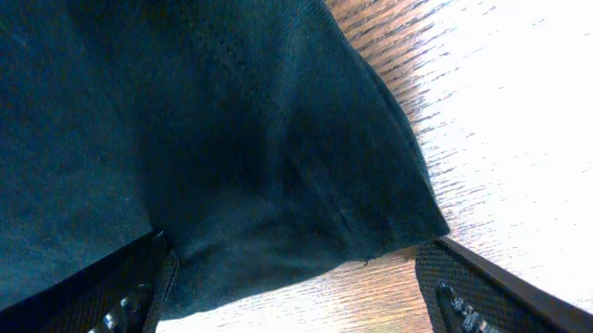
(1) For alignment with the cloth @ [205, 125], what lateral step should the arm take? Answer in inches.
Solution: 0.9 to the left
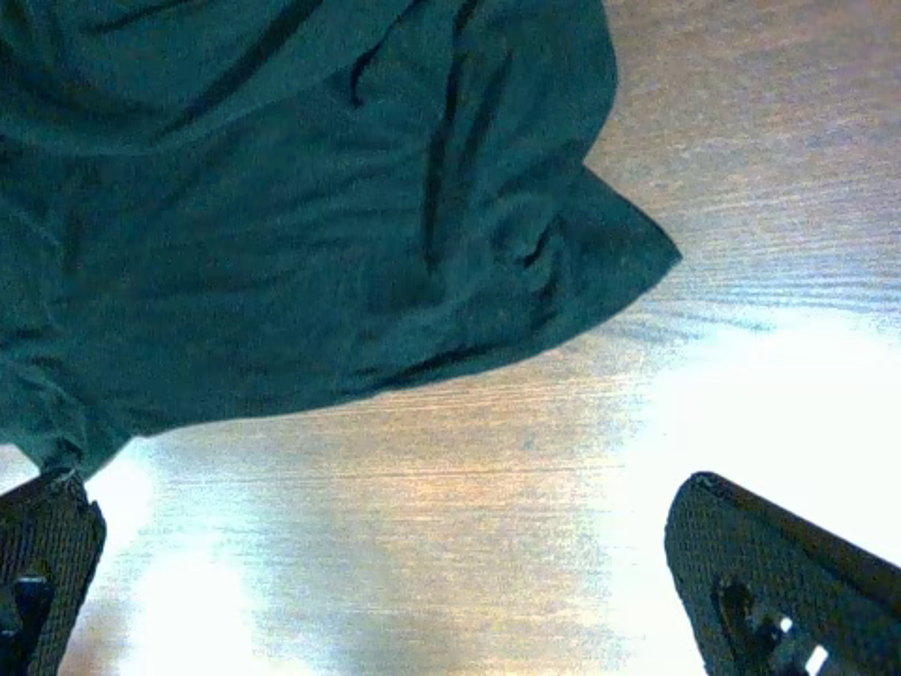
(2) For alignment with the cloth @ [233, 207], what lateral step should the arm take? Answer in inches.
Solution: 3.5 to the left
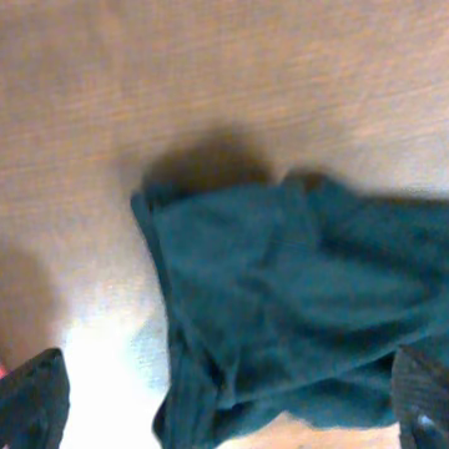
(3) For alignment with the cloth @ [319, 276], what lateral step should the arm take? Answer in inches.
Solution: 1.8 to the right
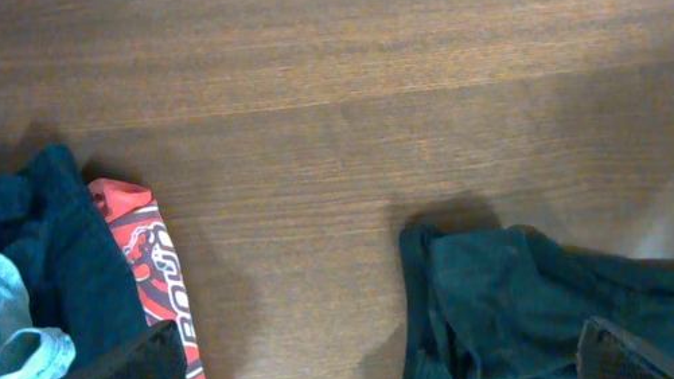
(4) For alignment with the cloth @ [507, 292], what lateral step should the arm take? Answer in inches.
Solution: 3.5 to the right
